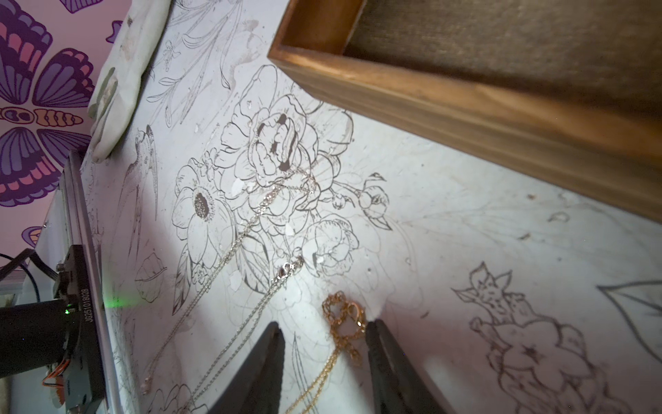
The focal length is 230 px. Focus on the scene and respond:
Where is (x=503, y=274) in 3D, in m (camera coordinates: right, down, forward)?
(0.061, 0.023, 0.079)

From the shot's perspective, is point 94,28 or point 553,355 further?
point 94,28

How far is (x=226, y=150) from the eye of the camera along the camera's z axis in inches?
6.79

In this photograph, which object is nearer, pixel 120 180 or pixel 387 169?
pixel 387 169

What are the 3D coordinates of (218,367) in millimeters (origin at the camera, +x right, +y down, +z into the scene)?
(-68, 97, 148)

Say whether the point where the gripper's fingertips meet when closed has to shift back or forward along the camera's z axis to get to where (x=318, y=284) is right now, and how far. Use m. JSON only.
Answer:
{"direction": "forward", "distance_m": 0.021}

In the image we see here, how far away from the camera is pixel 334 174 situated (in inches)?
4.71

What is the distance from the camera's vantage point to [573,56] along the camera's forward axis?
74 millimetres

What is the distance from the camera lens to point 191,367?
161mm

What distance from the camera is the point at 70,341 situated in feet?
0.82

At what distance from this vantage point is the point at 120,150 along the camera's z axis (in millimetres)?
291

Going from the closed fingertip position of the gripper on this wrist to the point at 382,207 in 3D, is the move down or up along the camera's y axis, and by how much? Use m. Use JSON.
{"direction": "up", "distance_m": 0.049}

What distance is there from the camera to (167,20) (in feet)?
0.87

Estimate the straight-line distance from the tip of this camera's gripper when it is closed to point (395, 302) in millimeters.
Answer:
31

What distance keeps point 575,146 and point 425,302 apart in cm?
6.4

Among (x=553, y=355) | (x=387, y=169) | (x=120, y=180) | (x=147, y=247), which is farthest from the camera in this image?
(x=120, y=180)

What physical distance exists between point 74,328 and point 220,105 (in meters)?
0.28

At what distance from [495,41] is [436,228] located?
0.07m

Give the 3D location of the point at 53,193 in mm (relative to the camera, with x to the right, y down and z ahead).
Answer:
(-519, -16, 443)

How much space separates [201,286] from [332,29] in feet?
0.56

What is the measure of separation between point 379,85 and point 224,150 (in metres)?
0.14

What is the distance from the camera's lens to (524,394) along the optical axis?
0.238ft

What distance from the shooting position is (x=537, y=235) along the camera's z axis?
7.6cm

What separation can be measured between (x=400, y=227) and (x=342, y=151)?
0.05 m

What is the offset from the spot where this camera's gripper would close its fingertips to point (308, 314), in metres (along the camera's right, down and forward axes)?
(-0.009, 0.002, 0.022)

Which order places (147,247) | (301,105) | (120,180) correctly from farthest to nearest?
(120,180), (147,247), (301,105)

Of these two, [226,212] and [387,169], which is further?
[226,212]
